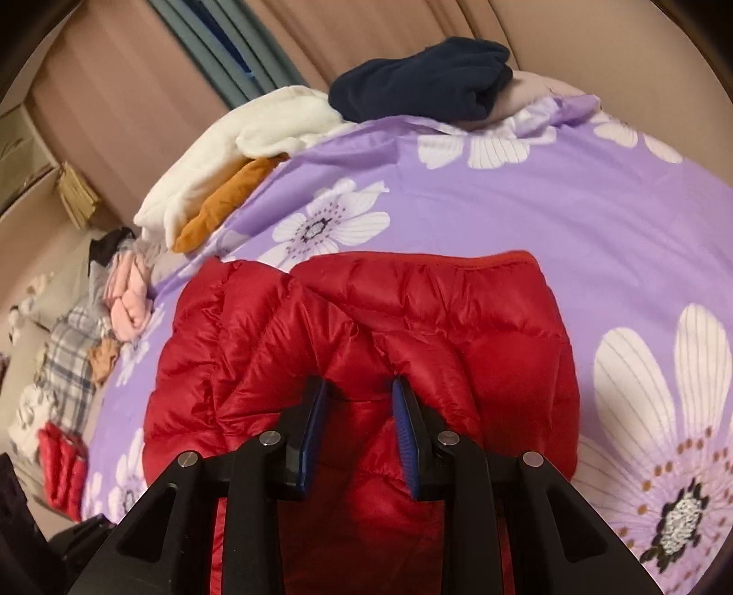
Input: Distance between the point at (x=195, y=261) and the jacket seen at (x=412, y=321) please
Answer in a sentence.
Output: It's about 535 mm.
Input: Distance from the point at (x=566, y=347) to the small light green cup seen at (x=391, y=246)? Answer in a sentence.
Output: I don't see a small light green cup.
